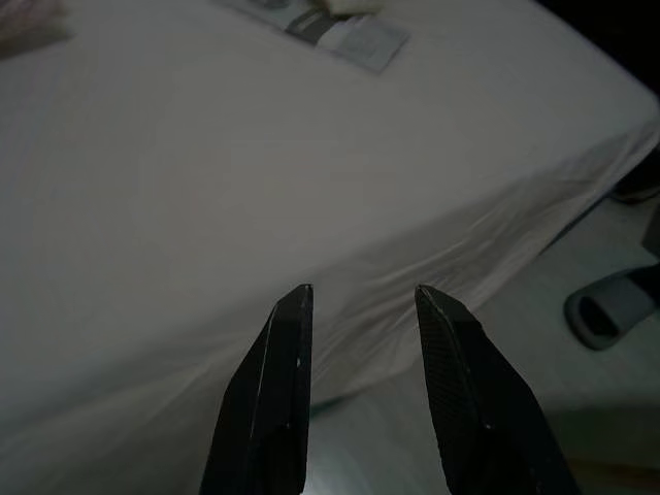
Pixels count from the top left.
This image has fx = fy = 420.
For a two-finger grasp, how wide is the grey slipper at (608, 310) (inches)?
Maybe 6.5 inches.

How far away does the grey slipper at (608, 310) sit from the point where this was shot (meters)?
0.842 meters from the camera.

